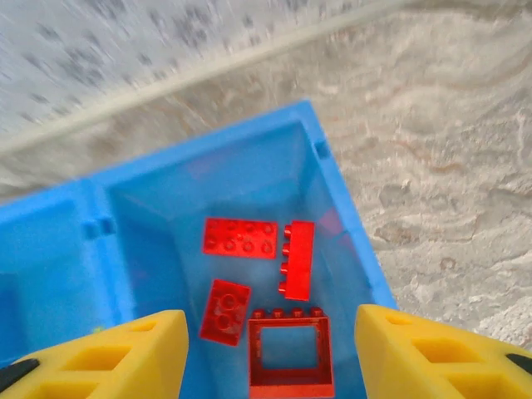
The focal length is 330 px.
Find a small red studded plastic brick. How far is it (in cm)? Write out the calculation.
Position in the image: (229, 237)
Edges: (204, 235), (276, 241)
Apparent size = sqrt((276 - 204)^2 + (241 - 235)^2) = 72 px
True size: about 6.3 cm
Distance from the camera = focal length * true size / apparent size = 330 * 6.3 / 72 = 28.9 cm
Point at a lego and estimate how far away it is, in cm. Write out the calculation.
Position in the image: (281, 382)
Edges: (249, 354), (330, 352)
Apparent size = sqrt((330 - 249)^2 + (354 - 352)^2) = 81 px
True size: about 6.5 cm
Distance from the camera = focal length * true size / apparent size = 330 * 6.5 / 81 = 26.5 cm
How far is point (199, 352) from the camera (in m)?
0.271
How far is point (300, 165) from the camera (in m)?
0.262
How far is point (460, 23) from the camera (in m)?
0.349
